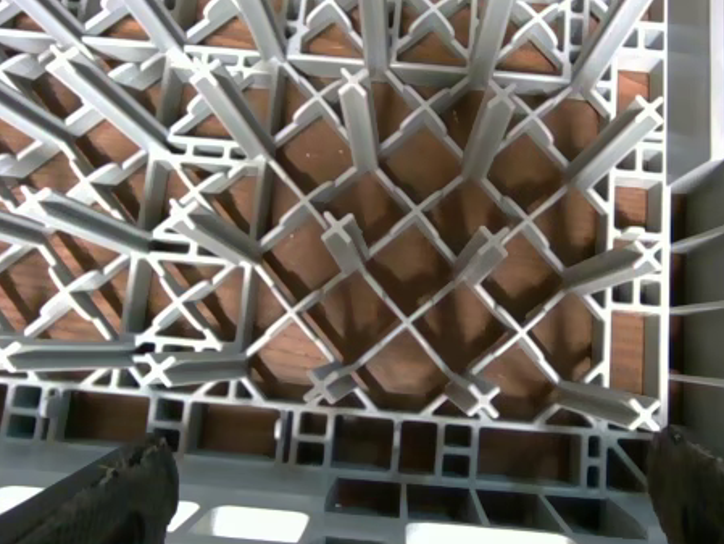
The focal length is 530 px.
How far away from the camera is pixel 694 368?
23.1 cm

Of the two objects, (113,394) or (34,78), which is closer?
(113,394)

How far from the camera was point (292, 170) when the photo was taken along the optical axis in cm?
27.8

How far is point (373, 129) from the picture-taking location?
223 millimetres

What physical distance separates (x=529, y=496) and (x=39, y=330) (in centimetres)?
24.9

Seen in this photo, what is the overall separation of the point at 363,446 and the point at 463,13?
231 millimetres

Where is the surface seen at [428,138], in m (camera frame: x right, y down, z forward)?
(0.035, -0.070, 0.273)

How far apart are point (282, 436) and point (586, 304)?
16.2 cm

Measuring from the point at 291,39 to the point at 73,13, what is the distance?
12.1 cm

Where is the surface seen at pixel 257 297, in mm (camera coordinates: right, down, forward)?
(-52, 13, 269)

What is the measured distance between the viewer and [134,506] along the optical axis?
0.085 m

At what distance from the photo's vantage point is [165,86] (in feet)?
0.917

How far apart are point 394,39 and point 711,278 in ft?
0.636

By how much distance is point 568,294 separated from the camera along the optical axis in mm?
258

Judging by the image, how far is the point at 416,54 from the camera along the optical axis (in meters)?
0.279

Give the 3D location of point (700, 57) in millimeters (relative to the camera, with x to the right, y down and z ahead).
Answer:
(158, -100, 229)

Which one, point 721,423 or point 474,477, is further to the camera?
point 474,477

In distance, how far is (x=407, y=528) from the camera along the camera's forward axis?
0.188 metres

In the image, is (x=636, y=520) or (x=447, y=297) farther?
(x=447, y=297)

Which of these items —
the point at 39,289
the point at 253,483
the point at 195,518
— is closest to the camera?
the point at 195,518

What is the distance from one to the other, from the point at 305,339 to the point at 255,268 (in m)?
0.043

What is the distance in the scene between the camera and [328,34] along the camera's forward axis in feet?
0.936

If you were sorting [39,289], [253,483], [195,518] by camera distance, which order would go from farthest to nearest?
[39,289] > [253,483] > [195,518]
